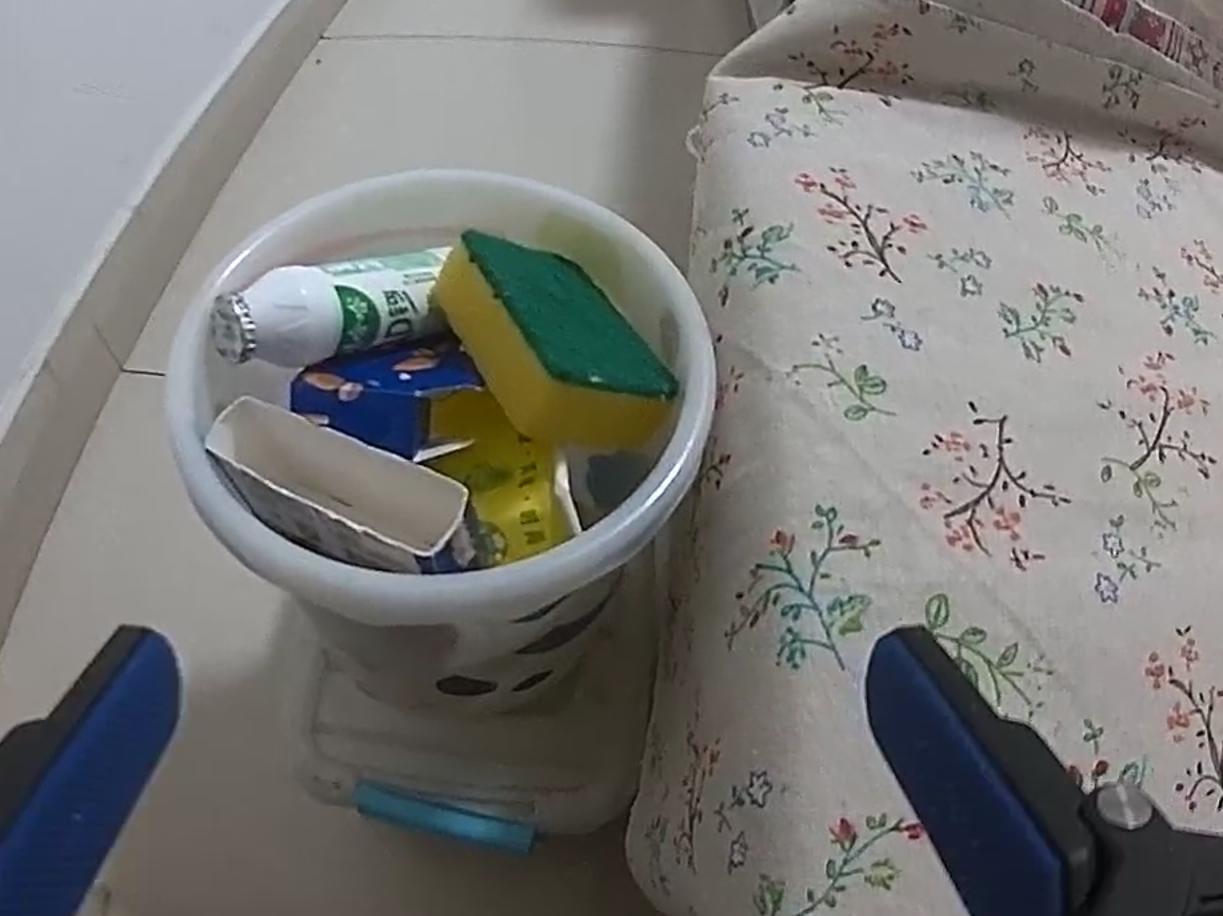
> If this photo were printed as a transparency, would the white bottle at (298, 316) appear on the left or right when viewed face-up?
Left
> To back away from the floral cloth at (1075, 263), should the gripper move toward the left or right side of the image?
Left
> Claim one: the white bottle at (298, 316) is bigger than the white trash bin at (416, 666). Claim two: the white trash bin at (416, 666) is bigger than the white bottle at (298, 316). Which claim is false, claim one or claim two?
Claim one
